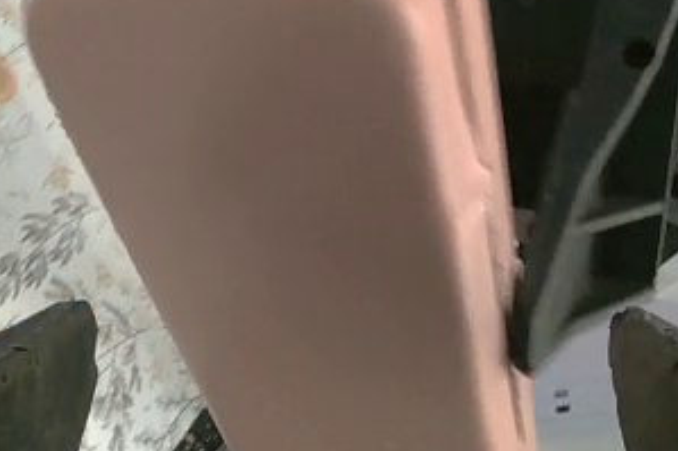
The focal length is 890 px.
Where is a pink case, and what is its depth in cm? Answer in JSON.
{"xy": [266, 60], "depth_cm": 12.8}
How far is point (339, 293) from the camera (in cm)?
15.6
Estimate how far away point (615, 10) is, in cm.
20.7
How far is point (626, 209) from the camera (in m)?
0.214
